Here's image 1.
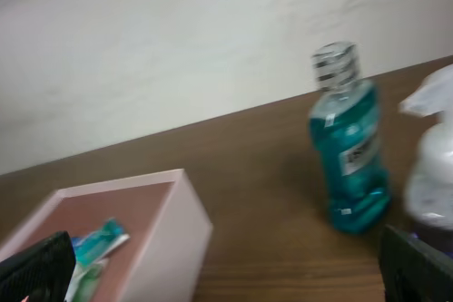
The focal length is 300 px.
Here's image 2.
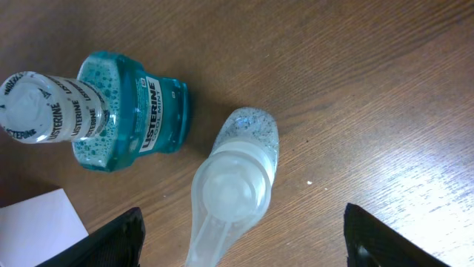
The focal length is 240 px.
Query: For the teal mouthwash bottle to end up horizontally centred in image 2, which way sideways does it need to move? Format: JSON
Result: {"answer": "right"}
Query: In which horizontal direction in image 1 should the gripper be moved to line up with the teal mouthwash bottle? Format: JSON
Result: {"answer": "right"}
